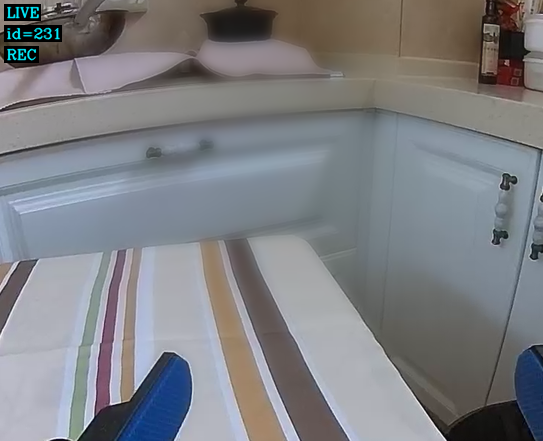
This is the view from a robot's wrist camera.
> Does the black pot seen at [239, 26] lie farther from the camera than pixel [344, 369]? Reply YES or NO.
YES.
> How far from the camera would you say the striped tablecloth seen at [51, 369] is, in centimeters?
34.1
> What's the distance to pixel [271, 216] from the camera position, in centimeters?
89.3
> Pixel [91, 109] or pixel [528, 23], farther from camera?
pixel [528, 23]
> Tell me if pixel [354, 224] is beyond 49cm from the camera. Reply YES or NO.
YES.
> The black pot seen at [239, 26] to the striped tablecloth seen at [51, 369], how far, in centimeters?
87.1
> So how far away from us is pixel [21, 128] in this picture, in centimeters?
62.0
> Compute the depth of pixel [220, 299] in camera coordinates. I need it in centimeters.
44.5
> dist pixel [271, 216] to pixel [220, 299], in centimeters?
45.8
